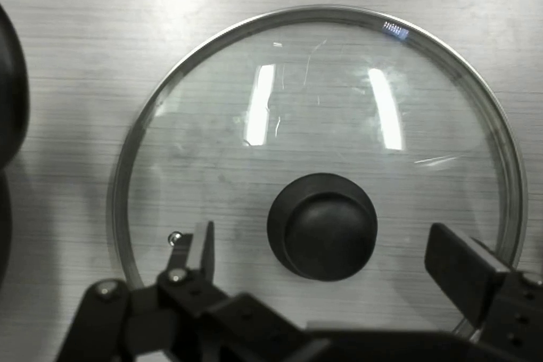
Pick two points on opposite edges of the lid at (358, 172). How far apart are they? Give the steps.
Physical span ≈ 25.1 cm
Edges: (136, 120), (526, 212)
Span in the image = √((526 − 136)² + (212 − 120)²) = 401 px
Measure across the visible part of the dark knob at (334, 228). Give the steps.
Physical span ≈ 5.9 cm
Edges: (269, 214), (375, 238)
Span in the image = √((375 − 269)² + (238 − 214)²) = 109 px
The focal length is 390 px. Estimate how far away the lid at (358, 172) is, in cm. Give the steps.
Distance = focal length × physical span ÷ span in the image = 390 × 25.1 ÷ 401 = 24.4 cm
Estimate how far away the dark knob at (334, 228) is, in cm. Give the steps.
Distance = focal length × physical span ÷ span in the image = 390 × 5.9 ÷ 109 = 21.1 cm
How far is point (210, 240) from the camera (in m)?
0.142
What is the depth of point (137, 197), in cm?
25.6
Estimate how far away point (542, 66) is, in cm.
23.6
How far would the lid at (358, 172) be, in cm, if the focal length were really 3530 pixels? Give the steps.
Distance = focal length × physical span ÷ span in the image = 3530 × 25.1 ÷ 401 = 221.0 cm
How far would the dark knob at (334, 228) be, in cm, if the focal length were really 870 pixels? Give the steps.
Distance = focal length × physical span ÷ span in the image = 870 × 5.9 ÷ 109 = 47.1 cm
